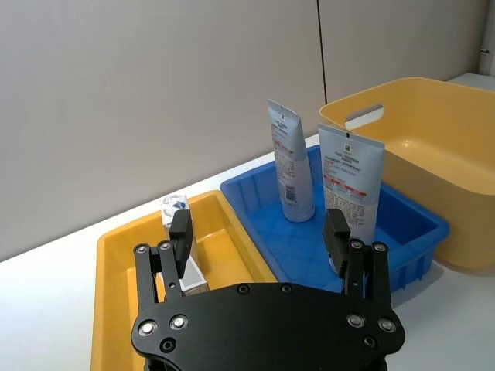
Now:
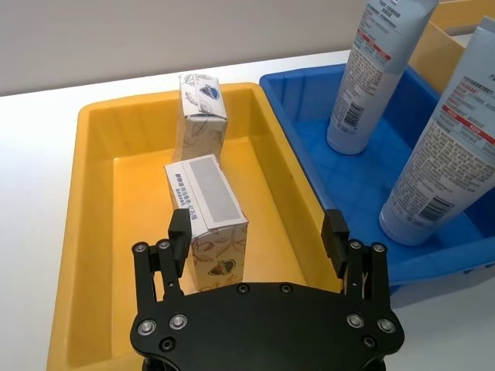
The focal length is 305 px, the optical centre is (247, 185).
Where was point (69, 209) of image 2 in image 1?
[96, 308]
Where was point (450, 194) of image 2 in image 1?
[352, 230]
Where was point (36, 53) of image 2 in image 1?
[65, 208]
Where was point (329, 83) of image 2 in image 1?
[271, 175]
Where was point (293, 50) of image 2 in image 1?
[251, 155]
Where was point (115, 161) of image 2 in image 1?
[128, 271]
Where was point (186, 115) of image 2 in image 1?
[164, 224]
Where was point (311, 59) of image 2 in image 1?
[267, 158]
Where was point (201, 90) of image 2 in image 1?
[173, 205]
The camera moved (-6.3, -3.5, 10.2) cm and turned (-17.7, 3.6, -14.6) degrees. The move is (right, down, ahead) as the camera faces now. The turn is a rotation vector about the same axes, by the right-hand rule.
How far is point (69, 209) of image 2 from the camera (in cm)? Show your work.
In image 1: (96, 308)
Lens distortion: small
With the camera's turn undone = (96, 308) rotated by (17.7, -3.6, 14.6) degrees = (66, 169)
Disparity in y = 169 - 209 = -40 px
Pixels from centre = 169 - 185 = -16 px
Depth = (focal length × move down - pixels from centre × move ahead) / disparity = (305 × (-3.5) - (-16) × 10.2) / (-40) = (-1067.5 - (-163.2)) / (-40) = -904.3 / (-40) = 22.6 cm
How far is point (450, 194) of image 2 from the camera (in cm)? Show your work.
In image 1: (352, 230)
Lens distortion: small
With the camera's turn undone = (352, 230) rotated by (17.7, -3.6, 14.6) degrees = (328, 158)
Disparity in x = 328 - 450 = -122 px
Pixels from centre = 328 - 247 = 81 px
Depth = (focal length × move right - pixels from centre × move ahead) / disparity = (305 × (-6.3) - 81 × 10.2) / (-122) = (-1921.5 - 826.2) / (-122) = -2747.7 / (-122) = 22.5 cm
